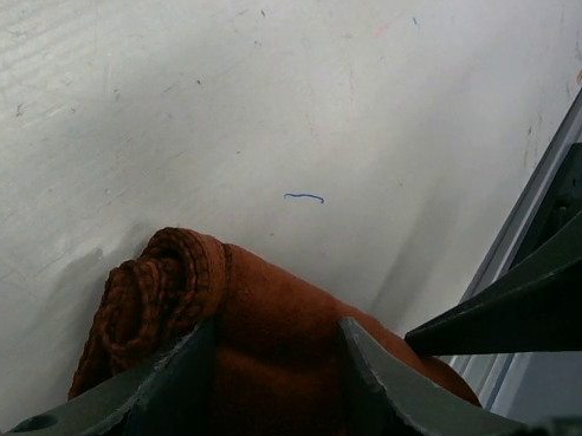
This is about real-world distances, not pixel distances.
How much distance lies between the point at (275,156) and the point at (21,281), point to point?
10.6 cm
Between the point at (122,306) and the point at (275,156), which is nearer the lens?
the point at (122,306)
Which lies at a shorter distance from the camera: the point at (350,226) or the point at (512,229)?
the point at (350,226)
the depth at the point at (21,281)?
13.4 cm
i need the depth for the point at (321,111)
21.7 cm
